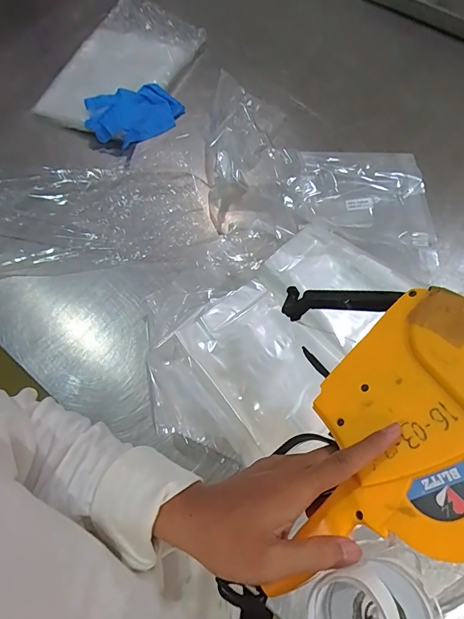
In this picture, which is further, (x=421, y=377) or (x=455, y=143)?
(x=455, y=143)

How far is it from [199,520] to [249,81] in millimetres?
730

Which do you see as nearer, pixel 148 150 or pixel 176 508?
pixel 176 508

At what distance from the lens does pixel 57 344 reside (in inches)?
22.75

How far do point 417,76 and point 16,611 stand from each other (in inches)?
34.89

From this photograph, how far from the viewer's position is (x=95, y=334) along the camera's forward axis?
1.913ft

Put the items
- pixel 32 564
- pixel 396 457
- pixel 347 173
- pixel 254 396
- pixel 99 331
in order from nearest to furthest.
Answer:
1. pixel 32 564
2. pixel 396 457
3. pixel 254 396
4. pixel 99 331
5. pixel 347 173

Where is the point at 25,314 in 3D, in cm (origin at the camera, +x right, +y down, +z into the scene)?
(-32.4, 0.8, 59.6)

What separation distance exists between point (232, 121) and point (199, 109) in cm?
11.5

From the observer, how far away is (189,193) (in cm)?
66.1

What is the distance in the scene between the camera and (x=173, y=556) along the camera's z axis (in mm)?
349

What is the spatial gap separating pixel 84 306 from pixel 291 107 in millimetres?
532

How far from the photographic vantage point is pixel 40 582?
21.2cm

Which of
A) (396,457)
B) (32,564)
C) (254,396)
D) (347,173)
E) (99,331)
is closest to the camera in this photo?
(32,564)

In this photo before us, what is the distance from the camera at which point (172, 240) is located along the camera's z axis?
0.636 meters

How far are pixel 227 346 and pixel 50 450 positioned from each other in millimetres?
262

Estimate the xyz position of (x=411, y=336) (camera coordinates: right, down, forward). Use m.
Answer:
(0.140, 0.021, 0.295)

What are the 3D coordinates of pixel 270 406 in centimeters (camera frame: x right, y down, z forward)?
(5.1, 12.7, 49.7)

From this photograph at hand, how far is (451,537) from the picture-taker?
237mm

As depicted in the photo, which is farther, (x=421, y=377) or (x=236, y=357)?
(x=236, y=357)

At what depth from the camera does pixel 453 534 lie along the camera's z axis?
0.779 ft

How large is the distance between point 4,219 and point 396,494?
2.262ft

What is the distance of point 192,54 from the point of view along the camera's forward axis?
2.538 feet
